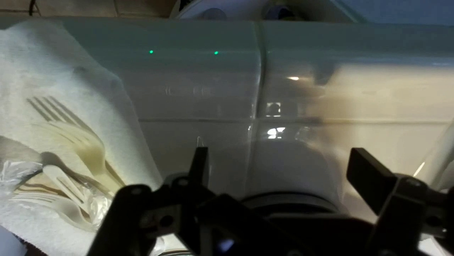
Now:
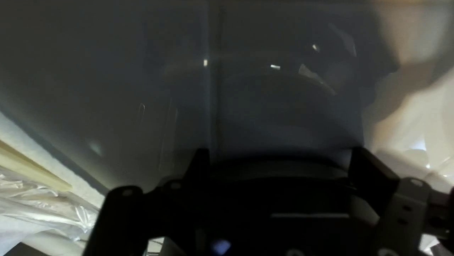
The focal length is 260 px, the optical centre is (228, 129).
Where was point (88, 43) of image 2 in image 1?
[196, 139]
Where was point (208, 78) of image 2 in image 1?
[249, 153]
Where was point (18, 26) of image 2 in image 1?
[169, 133]
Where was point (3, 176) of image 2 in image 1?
hidden
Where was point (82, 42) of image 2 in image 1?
[194, 138]
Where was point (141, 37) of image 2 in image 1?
[221, 136]
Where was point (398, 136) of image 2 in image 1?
hidden
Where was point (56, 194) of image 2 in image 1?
hidden
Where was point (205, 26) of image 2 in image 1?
[251, 132]
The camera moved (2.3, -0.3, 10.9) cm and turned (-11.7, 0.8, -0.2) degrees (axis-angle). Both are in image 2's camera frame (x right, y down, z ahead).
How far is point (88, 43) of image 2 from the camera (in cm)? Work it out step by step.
In image 1: (196, 139)
Lens distortion: small
With the camera's turn undone = (196, 139) rotated by (11.7, -0.8, 0.2) degrees = (192, 85)
Shift in x = 192 - 88 = 104 px
Pixels from centre = 192 - 228 = -36 px
Depth = (focal length * move right - pixels from centre * move ahead) / shift = (260 * 2.3 - (-36) * 10.9) / 104 = (598 - (-392.4)) / 104 = 990.4 / 104 = 9.5 cm
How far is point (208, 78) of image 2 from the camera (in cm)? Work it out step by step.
In image 1: (249, 153)
Lens distortion: small
With the camera's turn undone = (249, 153) rotated by (11.7, -0.8, 0.2) degrees = (245, 100)
Shift in x = 245 - 208 = 37 px
Pixels from centre = 245 - 228 = 17 px
Depth = (focal length * move right - pixels from centre * move ahead) / shift = (260 * 2.3 - 17 * 10.9) / 37 = (598 - 185.3) / 37 = 412.7 / 37 = 11.2 cm
